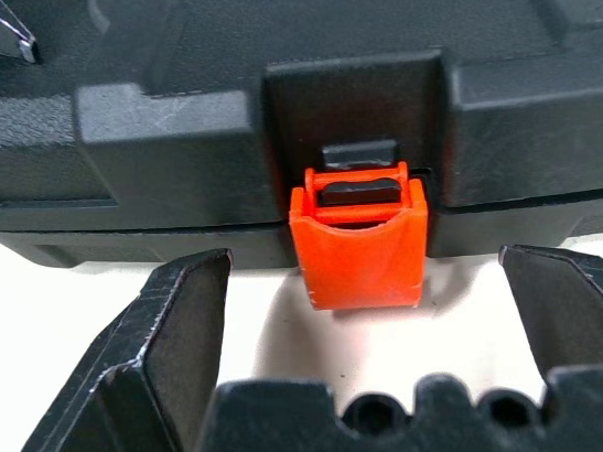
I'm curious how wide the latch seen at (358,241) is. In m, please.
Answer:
0.028 metres
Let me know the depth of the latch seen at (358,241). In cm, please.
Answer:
8.6 centimetres
